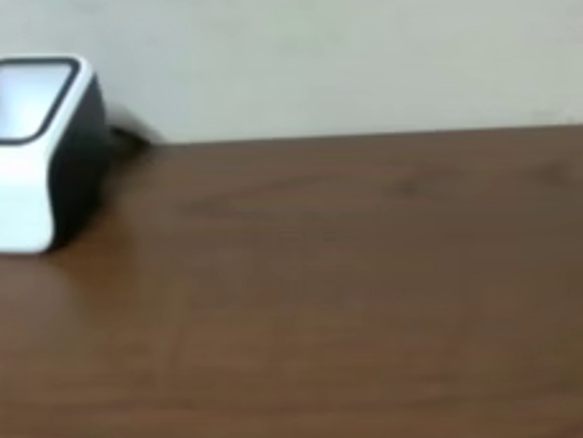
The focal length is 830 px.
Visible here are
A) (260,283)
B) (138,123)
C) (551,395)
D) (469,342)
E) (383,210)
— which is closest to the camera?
(551,395)

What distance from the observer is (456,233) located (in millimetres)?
465

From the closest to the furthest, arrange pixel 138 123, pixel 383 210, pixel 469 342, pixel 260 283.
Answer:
pixel 469 342 < pixel 260 283 < pixel 383 210 < pixel 138 123

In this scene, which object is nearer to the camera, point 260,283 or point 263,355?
point 263,355

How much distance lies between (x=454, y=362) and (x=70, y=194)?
0.26m

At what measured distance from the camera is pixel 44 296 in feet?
1.50

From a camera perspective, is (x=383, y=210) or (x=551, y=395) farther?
(x=383, y=210)

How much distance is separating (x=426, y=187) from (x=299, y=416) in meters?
0.21

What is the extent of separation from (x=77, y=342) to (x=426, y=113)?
30.5 centimetres

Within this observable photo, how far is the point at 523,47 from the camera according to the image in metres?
0.56

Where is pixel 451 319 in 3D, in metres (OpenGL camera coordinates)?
(0.078, -0.049, -0.396)

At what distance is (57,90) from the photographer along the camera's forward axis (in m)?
0.51

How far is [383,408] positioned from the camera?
34.8 centimetres

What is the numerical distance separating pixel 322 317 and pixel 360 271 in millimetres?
45

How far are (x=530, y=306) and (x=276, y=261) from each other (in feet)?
0.47

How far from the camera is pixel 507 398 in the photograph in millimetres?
343

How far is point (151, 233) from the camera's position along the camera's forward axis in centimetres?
50.5

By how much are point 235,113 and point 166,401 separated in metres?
0.29

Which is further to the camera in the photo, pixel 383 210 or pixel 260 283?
pixel 383 210

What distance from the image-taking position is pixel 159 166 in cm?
59.2

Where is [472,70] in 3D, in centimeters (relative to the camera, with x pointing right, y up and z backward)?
(12.7, 10.4, -57.6)

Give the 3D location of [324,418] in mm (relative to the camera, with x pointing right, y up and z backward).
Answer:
(14, -85, -348)

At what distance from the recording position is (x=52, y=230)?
486 mm
